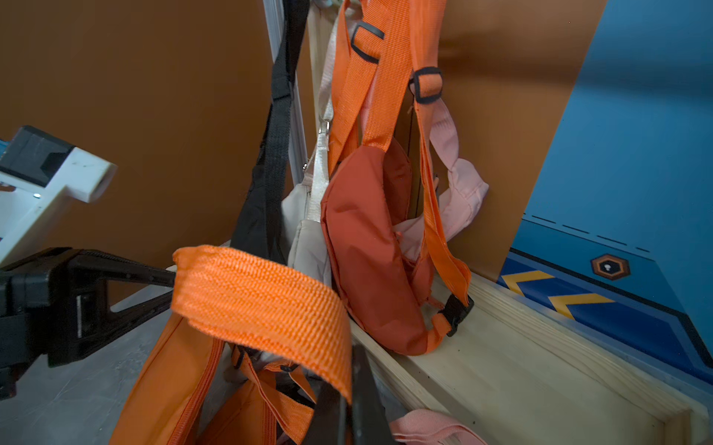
- How far is the spot at pixel column 322, row 94 from me, looking through this camera in centimetres? Answer in JSON.
- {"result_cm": 36.4}
- If you stretched a string from the spot at pixel column 404, row 50 straight to the spot at pixel column 510, row 83, how long would it be in centimetres? Answer in JSON.
- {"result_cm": 22.9}
- How far does the spot at pixel column 322, row 94 sit from the spot at pixel column 530, row 189 in centimetres? Answer in JSON.
- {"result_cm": 38.1}
- Check whether the distance from the camera to the spot at pixel column 404, row 50 exceeds 13 centimetres. Answer in JSON.
- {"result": true}
- What's the distance from my viewpoint to the spot at pixel column 358, row 249 in centimetres? Answer in JSON.
- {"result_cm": 34.8}
- The spot at pixel column 173, row 63 vs the spot at pixel column 530, row 189: is the first one nearer the camera? Answer in JSON.
- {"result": false}
